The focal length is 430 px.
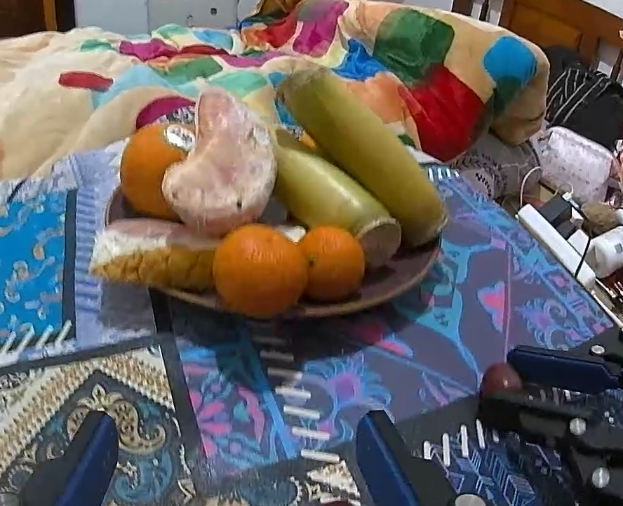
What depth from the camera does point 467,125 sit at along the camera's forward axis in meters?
0.625

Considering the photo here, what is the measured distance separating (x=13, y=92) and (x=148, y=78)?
0.200 meters

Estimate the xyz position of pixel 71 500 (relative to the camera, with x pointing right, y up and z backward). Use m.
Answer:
(-0.047, -0.049, -0.066)

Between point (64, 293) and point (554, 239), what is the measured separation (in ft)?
2.251

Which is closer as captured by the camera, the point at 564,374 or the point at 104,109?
the point at 564,374

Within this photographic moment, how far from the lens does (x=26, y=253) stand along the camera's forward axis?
21.6 centimetres

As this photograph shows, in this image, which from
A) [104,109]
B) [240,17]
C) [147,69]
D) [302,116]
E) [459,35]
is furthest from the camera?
[240,17]

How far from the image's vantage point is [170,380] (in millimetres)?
167

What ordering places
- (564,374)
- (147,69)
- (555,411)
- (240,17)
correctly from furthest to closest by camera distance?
(240,17) → (147,69) → (564,374) → (555,411)

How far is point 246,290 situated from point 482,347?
130 millimetres

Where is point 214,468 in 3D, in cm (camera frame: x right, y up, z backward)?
(-3.3, -7.7, -13.9)

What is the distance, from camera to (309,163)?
0.222 meters

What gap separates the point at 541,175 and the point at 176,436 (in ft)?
2.998

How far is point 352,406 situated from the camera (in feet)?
0.556

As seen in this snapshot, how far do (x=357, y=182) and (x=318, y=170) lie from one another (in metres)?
0.022

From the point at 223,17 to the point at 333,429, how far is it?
171.2cm

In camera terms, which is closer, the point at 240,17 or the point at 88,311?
the point at 88,311

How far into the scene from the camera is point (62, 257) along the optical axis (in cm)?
21.7

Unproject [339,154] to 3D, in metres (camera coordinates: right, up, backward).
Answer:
(0.016, 0.052, -0.222)

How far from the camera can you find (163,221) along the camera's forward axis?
0.206 metres

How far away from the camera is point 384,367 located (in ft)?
0.616

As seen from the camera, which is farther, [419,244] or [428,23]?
[428,23]

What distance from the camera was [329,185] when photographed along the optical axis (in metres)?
0.215
